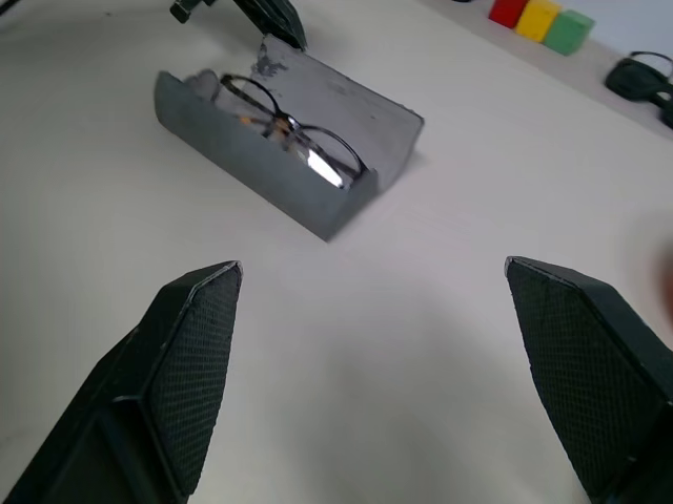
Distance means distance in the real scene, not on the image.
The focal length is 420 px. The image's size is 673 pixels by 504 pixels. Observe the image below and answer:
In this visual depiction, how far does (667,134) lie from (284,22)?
42.6cm

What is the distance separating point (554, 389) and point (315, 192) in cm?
18.5

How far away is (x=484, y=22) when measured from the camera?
577 mm

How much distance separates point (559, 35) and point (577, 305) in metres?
0.618

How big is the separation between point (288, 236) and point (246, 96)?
0.144 meters

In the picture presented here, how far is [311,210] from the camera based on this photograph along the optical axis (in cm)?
25.1

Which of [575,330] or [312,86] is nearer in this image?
[575,330]

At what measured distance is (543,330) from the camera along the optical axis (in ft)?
0.273

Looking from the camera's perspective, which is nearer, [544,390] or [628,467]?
[628,467]

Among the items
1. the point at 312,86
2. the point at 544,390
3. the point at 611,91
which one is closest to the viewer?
the point at 544,390

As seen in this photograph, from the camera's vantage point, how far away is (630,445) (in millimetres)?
61

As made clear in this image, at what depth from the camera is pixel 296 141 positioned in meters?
0.286

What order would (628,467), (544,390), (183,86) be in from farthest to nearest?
(183,86)
(544,390)
(628,467)

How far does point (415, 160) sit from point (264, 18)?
17.0 centimetres

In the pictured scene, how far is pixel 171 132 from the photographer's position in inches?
11.59

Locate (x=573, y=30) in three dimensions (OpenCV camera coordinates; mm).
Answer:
(321, -291, 538)

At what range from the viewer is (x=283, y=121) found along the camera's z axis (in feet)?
0.988

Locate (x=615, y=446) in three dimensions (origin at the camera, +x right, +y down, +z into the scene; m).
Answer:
(0.044, 0.030, 0.063)

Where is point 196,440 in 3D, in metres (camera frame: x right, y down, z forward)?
(-0.023, 0.033, 0.071)

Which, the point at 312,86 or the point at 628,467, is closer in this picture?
the point at 628,467

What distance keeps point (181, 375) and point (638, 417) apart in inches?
2.73

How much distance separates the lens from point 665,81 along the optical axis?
47.4 cm

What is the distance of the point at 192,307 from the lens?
7.2 cm
